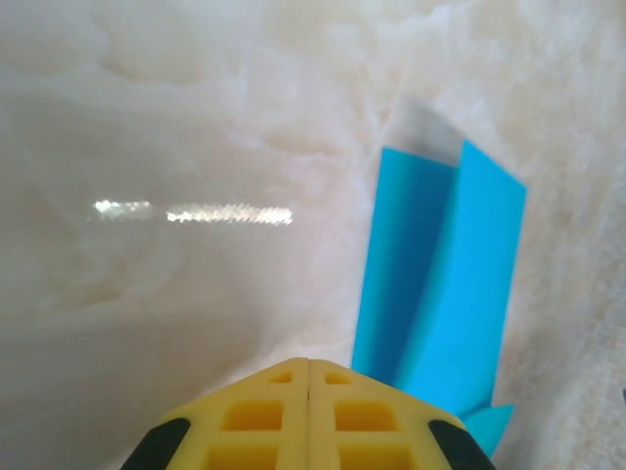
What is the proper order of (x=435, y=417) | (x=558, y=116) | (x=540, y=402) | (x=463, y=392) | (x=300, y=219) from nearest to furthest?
(x=435, y=417)
(x=300, y=219)
(x=463, y=392)
(x=558, y=116)
(x=540, y=402)

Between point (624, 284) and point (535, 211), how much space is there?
189 mm

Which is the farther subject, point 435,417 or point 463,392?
point 463,392

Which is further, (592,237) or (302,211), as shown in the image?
(592,237)

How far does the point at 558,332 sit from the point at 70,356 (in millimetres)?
258

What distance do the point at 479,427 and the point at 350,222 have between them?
0.138m

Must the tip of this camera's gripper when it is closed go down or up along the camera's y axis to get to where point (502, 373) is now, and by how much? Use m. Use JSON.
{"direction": "down", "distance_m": 0.034}

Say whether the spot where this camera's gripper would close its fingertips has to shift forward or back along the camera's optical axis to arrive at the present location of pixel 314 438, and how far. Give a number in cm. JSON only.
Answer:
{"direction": "back", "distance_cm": 3.5}

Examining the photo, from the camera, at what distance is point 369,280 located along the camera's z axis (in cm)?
12.3

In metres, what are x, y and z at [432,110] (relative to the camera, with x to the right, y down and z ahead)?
(0.043, -0.043, 0.130)

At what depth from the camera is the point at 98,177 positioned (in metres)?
0.073

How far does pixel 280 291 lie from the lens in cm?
10.2

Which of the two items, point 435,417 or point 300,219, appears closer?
point 435,417

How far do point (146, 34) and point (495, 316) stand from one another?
0.176 meters

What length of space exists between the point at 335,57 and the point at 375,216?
0.047 meters

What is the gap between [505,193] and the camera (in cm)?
16.7

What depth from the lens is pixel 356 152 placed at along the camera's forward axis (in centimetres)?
11.2

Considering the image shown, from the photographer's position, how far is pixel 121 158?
7.5 centimetres

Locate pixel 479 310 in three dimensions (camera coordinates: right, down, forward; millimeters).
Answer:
(76, 32, 168)

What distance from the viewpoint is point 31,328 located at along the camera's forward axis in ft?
0.229

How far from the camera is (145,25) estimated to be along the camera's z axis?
0.074m

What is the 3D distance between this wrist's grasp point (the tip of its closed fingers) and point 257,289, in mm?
25

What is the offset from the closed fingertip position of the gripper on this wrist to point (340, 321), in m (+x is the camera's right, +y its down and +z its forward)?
(0.010, -0.009, 0.024)

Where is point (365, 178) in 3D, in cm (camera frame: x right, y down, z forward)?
(1.7, -1.8, 11.5)

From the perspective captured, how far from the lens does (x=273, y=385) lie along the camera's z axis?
0.250 ft

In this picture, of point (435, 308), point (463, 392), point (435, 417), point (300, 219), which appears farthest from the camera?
point (463, 392)

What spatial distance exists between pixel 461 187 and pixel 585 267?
16.0 centimetres
